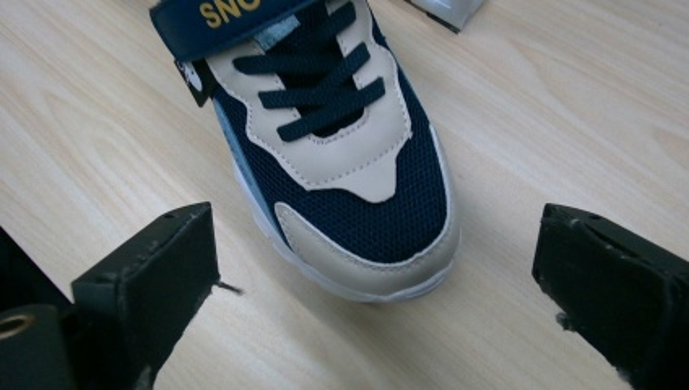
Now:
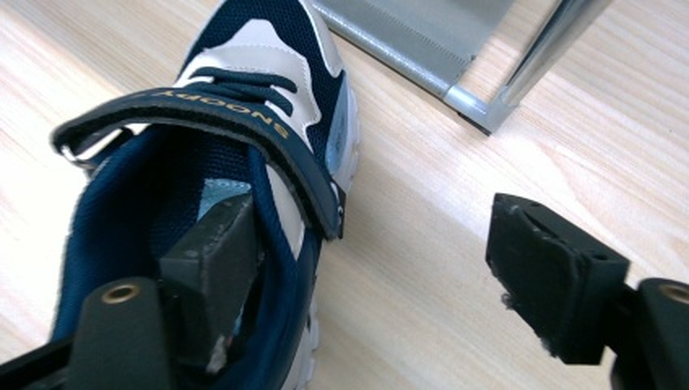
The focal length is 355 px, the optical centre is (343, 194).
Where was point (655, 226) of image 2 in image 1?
[635, 117]
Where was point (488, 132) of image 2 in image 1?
[456, 29]
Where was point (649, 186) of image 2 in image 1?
[630, 78]
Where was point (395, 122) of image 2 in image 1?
hidden
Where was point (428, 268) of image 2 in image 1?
hidden
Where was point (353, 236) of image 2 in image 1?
hidden
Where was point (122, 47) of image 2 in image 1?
out of view
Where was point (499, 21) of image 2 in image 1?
out of view
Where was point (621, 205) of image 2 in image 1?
[598, 97]
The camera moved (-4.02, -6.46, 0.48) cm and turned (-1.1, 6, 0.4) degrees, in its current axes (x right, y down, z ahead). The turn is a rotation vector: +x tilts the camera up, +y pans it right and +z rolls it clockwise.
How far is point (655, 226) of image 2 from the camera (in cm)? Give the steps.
Match in image 1: (635, 117)
Lens distortion: small
Corrected for the turn = (635, 117) rotated by (1.1, -6, -0.4) degrees = (578, 114)
Disparity in y = 114 − 226 = -112 px
Pixels from centre = 114 − 194 = -80 px
Depth = (focal length × move down − pixels from centre × move ahead) ÷ disparity = (355 × (-6.46) − (-80) × 0.48) ÷ (-112) = (-2293.3 − (-38.4)) ÷ (-112) = -2254.9 ÷ (-112) = 20.1 cm
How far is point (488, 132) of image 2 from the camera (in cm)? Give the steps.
Match in image 1: (456, 29)
Lens distortion: small
Corrected for the turn = (456, 29) rotated by (1.1, -6, -0.4) degrees = (416, 25)
Disparity in y = 25 − 132 = -107 px
Pixels from centre = 25 − 194 = -169 px
Depth = (focal length × move down − pixels from centre × move ahead) ÷ disparity = (355 × (-6.46) − (-169) × 0.48) ÷ (-107) = (-2293.3 − (-81.12)) ÷ (-107) = -2212.18 ÷ (-107) = 20.7 cm
